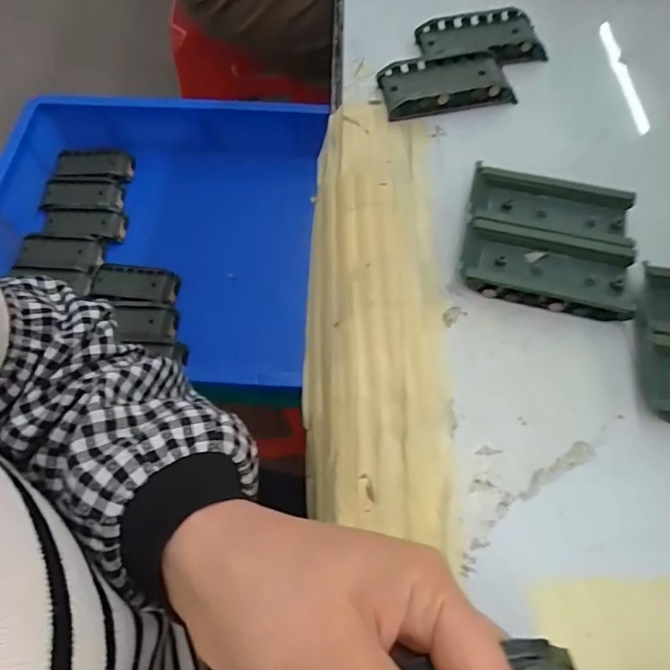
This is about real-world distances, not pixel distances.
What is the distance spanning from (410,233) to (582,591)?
21.0cm

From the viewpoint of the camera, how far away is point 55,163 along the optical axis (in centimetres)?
65.9

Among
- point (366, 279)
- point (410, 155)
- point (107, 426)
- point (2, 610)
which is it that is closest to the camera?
point (2, 610)

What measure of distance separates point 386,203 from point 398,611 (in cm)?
23.8

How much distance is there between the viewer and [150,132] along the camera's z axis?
64.3cm

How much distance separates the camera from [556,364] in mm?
269

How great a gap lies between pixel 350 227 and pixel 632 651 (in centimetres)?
25.4

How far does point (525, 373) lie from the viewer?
0.27 m

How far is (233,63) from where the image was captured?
36.96 inches

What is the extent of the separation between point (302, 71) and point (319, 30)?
115 mm

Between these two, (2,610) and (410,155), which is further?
(410,155)

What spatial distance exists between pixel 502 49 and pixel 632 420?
28.8 centimetres

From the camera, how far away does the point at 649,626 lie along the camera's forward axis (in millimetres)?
210

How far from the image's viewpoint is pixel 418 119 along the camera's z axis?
1.162ft

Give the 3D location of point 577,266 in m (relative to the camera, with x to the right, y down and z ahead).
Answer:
(0.142, -0.040, 0.285)

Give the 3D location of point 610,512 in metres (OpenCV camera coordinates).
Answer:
(0.133, 0.085, 0.234)

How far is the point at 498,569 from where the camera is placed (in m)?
0.23

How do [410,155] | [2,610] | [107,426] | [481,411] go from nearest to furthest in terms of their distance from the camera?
[2,610] → [107,426] → [481,411] → [410,155]

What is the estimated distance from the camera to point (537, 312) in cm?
28.1

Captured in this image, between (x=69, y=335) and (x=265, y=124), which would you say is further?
(x=265, y=124)

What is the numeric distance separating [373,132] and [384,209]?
0.246ft

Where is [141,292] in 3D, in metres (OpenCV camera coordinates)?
(-0.225, -0.049, 0.567)

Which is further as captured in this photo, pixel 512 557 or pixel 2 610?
pixel 512 557
